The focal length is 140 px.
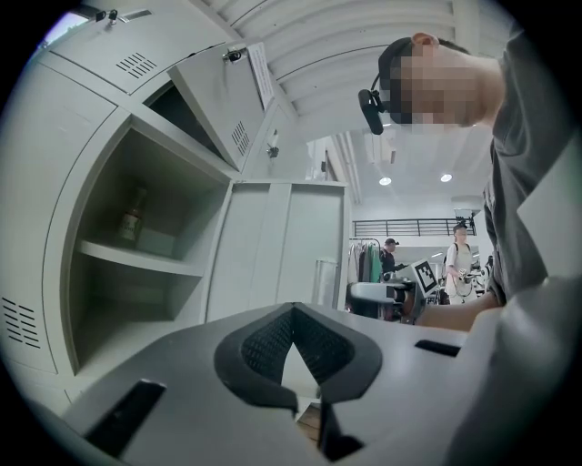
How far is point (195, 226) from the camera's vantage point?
378 millimetres

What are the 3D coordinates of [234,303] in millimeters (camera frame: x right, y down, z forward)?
(-104, 130, 228)

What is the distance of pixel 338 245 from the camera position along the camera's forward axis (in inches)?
9.02

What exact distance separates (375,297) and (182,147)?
424 mm

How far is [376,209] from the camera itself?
5691 mm

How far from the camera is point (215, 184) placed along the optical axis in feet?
1.07

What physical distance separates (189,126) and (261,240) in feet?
0.90

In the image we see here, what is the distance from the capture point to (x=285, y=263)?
24.0 centimetres

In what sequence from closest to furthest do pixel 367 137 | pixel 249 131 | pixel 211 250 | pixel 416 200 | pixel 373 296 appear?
1. pixel 373 296
2. pixel 211 250
3. pixel 249 131
4. pixel 367 137
5. pixel 416 200

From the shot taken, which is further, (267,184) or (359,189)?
(359,189)

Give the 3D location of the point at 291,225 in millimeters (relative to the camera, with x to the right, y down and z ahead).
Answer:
(2, -15, 259)

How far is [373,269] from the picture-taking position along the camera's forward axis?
1.69 m

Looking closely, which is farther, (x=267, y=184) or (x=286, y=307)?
(x=267, y=184)

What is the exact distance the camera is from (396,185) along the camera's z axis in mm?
4569

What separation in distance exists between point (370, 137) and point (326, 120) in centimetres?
373.9

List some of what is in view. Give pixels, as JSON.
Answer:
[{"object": "bottle", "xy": [135, 217]}]

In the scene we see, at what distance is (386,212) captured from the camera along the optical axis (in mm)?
5402

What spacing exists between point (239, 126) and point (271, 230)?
0.26 metres
